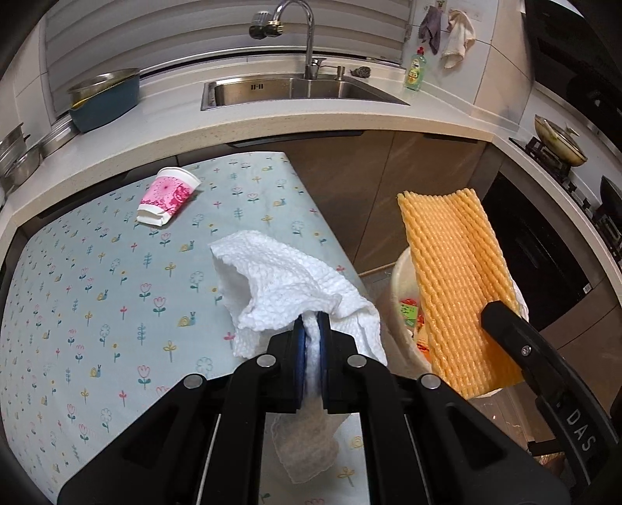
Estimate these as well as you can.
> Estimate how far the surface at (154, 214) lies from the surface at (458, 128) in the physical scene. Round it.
31 inches
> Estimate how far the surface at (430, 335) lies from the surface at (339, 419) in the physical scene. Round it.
3 inches
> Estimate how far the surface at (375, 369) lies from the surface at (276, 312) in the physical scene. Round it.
2 inches
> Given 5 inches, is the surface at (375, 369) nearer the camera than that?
yes
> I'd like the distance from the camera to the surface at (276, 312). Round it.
4 inches
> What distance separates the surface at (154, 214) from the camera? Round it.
11 inches
